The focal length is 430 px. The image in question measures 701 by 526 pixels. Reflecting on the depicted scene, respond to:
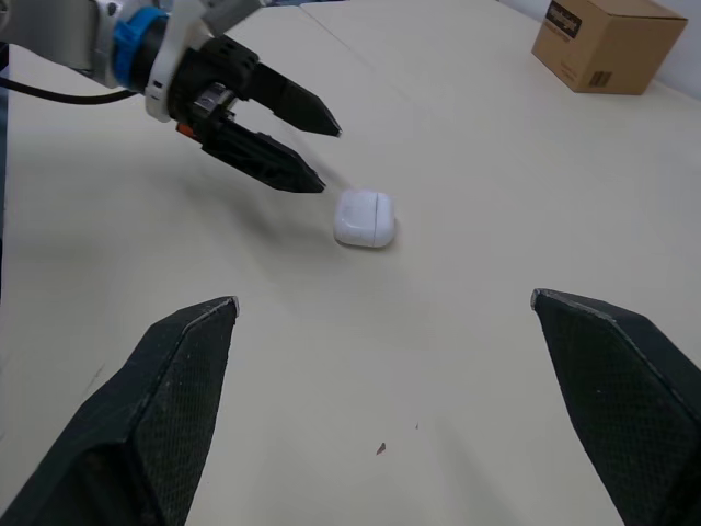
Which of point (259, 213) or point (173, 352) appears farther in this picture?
point (259, 213)

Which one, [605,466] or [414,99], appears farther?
[414,99]

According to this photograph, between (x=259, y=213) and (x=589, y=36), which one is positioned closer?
(x=259, y=213)

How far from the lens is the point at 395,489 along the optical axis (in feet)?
0.64

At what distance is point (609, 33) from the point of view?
0.50 m

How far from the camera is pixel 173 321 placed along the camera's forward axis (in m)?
0.08

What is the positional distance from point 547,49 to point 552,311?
2.095ft

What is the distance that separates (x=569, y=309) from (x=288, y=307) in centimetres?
19.3

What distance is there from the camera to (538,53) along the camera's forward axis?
61.8 centimetres

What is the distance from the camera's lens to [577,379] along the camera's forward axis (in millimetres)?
85

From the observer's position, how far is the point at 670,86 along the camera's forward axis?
0.60m

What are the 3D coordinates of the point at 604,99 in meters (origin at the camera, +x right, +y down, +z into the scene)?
(0.320, -0.208, 0.540)

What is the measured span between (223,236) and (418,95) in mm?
304

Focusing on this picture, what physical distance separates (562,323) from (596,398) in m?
0.02

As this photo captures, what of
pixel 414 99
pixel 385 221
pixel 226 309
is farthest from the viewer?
pixel 414 99

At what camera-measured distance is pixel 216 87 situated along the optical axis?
0.25 m

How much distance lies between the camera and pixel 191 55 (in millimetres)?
245

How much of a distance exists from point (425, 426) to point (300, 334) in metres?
0.09

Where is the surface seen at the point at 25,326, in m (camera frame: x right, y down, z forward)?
(-0.178, 0.034, 0.233)

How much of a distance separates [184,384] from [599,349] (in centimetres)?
7.3

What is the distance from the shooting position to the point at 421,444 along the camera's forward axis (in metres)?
0.21

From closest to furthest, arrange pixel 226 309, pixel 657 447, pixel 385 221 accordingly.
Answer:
1. pixel 657 447
2. pixel 226 309
3. pixel 385 221

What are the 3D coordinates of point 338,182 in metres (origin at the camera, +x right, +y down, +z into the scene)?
(-0.010, -0.066, 0.350)
